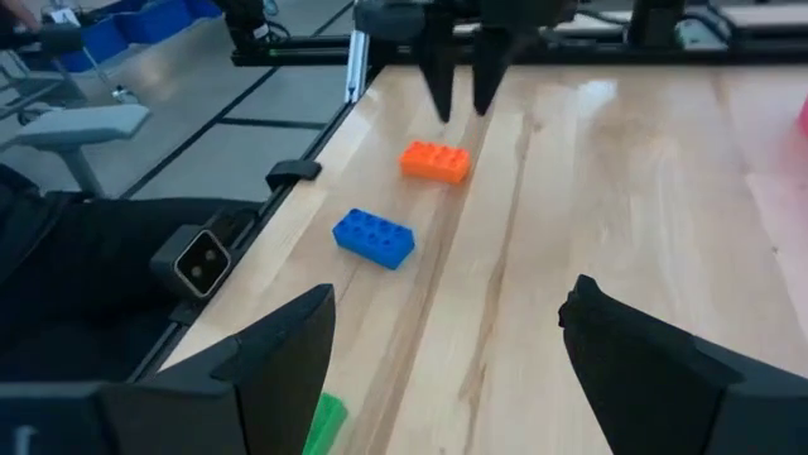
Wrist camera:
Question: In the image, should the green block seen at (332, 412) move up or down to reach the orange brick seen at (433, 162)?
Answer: up

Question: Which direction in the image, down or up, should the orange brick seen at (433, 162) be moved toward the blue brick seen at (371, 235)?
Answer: down

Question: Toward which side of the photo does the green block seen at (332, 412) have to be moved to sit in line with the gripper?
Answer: right

